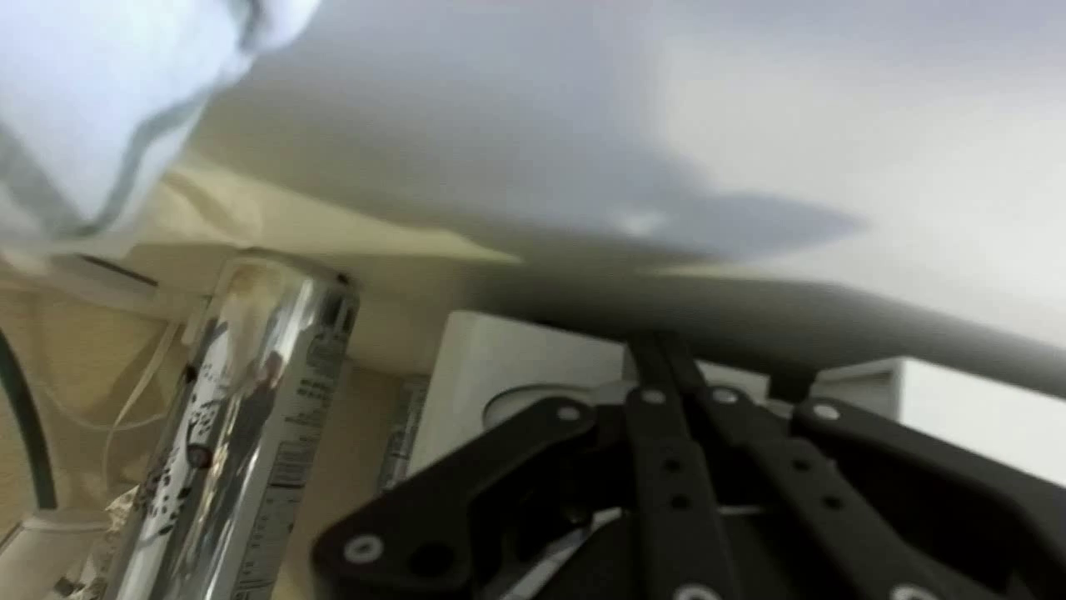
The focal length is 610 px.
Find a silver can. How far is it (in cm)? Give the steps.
Pixel: (209, 526)
Endpoints: (169, 418), (310, 466)
Size in the image = √((310 - 169)² + (466 - 418)²) = 149 px
Physical size ≈ 5.0 cm
Depth = focal length · physical size / size in the image = 610 · 5.0 / 149 = 20.5 cm
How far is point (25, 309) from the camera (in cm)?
51.9
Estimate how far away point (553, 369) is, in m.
0.173
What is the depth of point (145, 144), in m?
0.076
